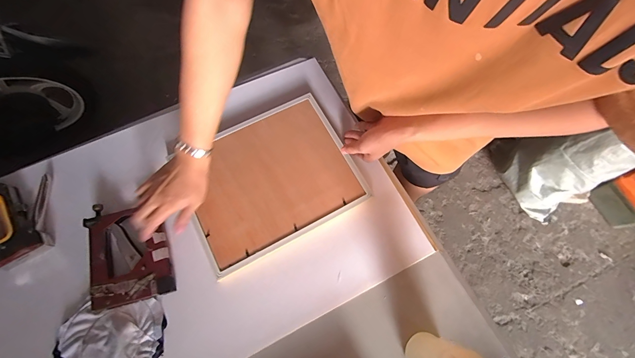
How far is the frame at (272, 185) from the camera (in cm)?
57.1
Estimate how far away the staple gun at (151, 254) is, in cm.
51.0
